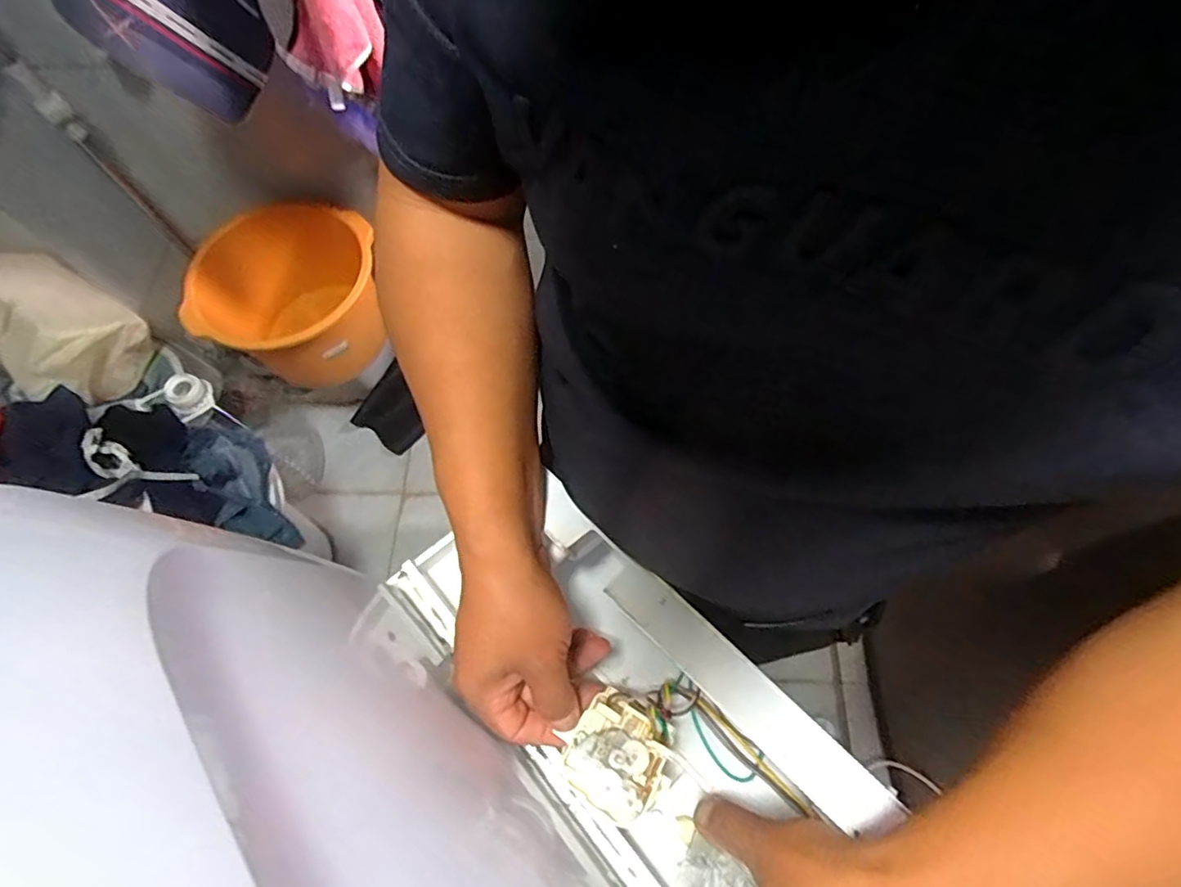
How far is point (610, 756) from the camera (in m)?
0.345
